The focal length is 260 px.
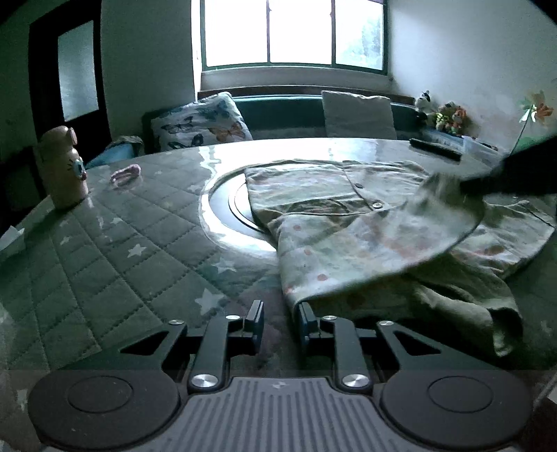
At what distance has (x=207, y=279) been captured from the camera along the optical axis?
8.66 inches

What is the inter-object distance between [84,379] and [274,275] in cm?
18.2

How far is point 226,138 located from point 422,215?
1546mm

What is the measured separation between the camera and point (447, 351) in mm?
66

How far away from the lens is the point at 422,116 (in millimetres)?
1843

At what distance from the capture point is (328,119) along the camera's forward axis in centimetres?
178.9

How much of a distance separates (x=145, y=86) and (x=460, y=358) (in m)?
2.25

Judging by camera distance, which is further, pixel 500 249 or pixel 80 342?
pixel 500 249

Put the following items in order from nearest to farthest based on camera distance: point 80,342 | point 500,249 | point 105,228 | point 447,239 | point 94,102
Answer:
point 80,342
point 447,239
point 500,249
point 105,228
point 94,102

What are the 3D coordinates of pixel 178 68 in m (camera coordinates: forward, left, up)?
(1.547, 0.789, 1.354)

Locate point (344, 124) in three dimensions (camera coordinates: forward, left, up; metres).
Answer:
(1.790, -0.480, 0.908)

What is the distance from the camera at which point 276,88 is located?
2.07 meters

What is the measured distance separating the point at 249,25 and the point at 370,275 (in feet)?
9.62

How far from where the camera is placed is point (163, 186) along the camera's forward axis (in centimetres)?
40.4

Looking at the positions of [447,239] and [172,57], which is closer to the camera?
[447,239]

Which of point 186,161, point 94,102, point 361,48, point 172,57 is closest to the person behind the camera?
point 186,161

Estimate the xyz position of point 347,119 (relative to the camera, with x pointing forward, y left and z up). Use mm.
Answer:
(1776, -505, 951)

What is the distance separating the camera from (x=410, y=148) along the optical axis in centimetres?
62.8

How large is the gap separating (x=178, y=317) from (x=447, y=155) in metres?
0.75

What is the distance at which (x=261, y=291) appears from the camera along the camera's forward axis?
0.684 feet

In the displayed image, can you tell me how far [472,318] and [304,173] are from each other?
0.35 metres

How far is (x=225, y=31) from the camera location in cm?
196.7

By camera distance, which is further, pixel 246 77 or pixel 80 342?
pixel 246 77
